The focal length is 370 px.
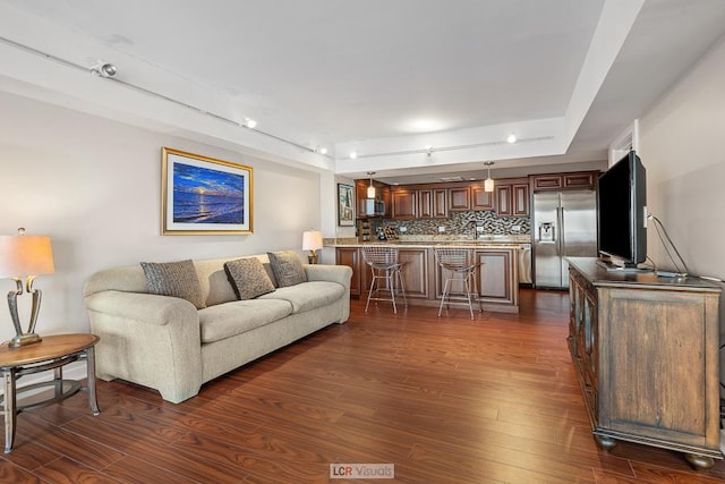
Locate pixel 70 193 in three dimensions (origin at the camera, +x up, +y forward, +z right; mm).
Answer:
(369, 2814, -2212)

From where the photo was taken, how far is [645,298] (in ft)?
5.86

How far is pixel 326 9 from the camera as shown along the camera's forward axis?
2316 millimetres

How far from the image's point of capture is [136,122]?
3.14 metres

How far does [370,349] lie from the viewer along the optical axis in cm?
347

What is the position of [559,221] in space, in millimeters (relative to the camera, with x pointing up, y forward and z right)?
(357, 6500, 3442)

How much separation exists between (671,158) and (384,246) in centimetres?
343

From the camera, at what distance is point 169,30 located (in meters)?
2.51

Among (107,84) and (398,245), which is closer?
(107,84)

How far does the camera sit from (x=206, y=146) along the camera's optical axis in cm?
398

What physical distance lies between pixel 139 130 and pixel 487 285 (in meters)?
4.39

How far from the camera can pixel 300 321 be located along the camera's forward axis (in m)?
3.70

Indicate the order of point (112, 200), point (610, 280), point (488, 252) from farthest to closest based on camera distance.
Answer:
point (488, 252), point (112, 200), point (610, 280)

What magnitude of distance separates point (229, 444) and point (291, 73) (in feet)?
9.31

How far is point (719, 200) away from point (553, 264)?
4.90 metres

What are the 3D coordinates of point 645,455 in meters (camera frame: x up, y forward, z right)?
(-1.05, 1.82, 1.39)

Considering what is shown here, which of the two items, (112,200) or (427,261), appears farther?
(427,261)

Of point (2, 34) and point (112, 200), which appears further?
point (112, 200)

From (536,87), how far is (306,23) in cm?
236

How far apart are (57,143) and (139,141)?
0.65 meters

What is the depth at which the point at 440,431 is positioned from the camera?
206 cm

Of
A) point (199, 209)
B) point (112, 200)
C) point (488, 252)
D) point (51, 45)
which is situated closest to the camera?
point (51, 45)

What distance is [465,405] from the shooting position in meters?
2.36
